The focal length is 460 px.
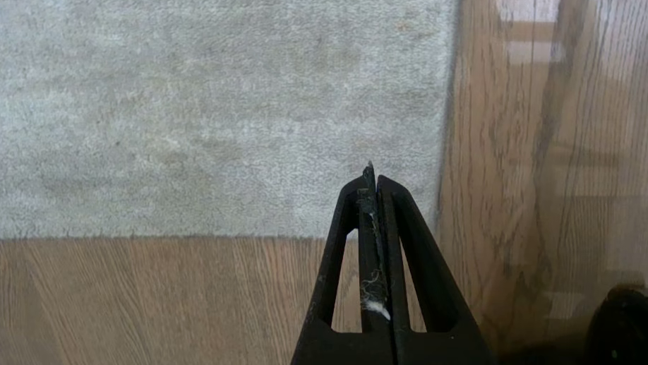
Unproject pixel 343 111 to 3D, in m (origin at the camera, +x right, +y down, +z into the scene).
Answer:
(0.019, -0.069, 0.453)

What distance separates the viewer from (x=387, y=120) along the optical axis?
0.453 metres

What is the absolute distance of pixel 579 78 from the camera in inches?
17.46

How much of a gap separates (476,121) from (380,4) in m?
0.149

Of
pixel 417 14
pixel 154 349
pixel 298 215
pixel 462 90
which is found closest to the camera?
pixel 417 14

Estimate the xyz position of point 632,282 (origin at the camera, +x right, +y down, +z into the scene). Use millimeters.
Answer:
(363, 117, 517)

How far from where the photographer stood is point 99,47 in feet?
1.466

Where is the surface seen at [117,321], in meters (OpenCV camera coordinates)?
(-0.263, 0.177, 0.571)

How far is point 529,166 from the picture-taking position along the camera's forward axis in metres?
0.476

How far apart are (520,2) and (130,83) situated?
377mm

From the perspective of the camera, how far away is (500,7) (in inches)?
16.80

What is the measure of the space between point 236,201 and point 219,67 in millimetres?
138

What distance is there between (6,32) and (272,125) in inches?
10.45

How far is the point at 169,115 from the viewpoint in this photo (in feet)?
1.524

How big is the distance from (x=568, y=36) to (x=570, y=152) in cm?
11.6

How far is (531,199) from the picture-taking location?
488 millimetres

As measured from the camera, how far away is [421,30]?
1.396 feet

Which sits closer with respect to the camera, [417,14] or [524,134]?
[417,14]

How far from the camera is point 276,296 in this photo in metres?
0.543

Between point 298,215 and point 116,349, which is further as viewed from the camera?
point 116,349

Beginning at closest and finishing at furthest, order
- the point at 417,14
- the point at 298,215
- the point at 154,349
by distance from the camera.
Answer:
the point at 417,14 < the point at 298,215 < the point at 154,349

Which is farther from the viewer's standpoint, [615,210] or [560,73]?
[615,210]

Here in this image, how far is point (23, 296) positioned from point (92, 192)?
199mm
